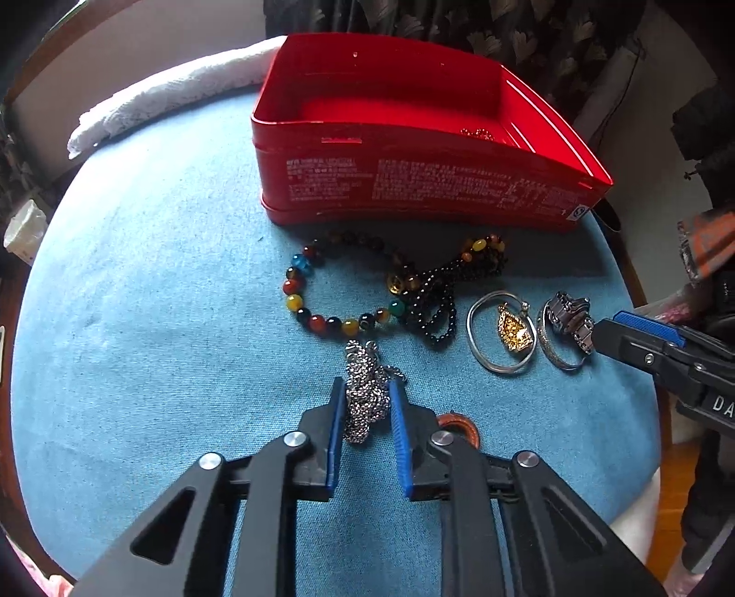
depth of the spot at pixel (497, 301) (inches): 6.1
Euclidean distance the spot at pixel (322, 129) to the spot at pixel (233, 334) (inches): 4.0
measured depth of the spot at pixel (187, 184) (inches): 6.3
